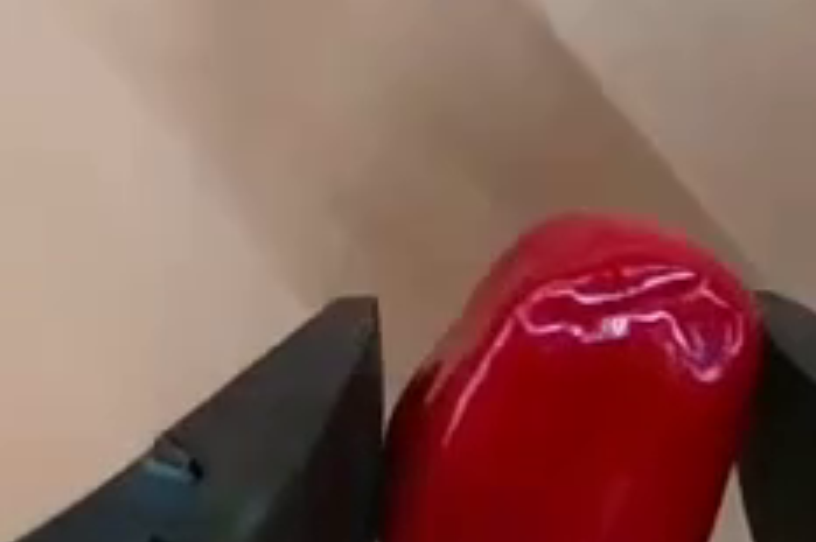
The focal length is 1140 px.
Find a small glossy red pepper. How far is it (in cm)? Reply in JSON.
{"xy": [576, 424], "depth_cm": 9.1}
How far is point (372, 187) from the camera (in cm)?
14.6
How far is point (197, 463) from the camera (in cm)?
7.2
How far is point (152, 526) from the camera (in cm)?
6.4
